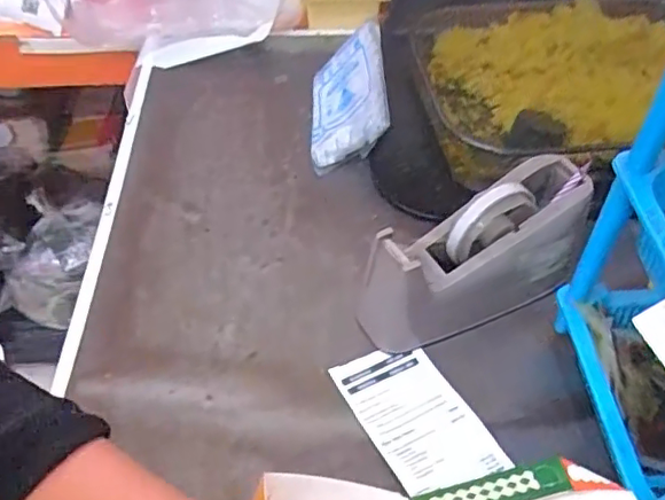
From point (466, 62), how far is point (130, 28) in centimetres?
42.2

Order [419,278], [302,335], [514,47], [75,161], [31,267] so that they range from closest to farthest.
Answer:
1. [419,278]
2. [302,335]
3. [514,47]
4. [31,267]
5. [75,161]

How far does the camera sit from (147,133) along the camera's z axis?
2.388 ft

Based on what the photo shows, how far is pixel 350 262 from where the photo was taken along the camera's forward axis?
60.3cm

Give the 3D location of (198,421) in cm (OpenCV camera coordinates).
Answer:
(-10.2, 13.1, 49.2)

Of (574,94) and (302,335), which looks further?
(574,94)

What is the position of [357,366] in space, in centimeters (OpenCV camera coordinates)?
(2.0, 9.5, 52.8)

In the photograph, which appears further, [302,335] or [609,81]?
[609,81]

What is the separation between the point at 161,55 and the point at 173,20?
5.7 cm

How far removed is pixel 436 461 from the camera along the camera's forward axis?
46.0cm

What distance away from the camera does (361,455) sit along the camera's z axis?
0.47m

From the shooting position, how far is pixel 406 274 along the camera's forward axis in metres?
0.47

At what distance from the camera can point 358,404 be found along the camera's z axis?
0.50 m

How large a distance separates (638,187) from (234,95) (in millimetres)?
498

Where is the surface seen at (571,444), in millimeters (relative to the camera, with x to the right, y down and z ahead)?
(185, 150, 499)

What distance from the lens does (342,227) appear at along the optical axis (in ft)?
2.08

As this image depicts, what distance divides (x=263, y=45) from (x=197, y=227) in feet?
1.05

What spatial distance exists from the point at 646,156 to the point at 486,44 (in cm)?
43.2

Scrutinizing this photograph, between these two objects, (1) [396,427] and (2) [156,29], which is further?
(2) [156,29]

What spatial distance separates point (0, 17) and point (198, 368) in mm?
622

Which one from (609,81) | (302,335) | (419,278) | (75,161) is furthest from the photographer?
(75,161)

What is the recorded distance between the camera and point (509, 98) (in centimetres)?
74.4

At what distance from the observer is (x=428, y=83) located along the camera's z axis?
0.77 meters
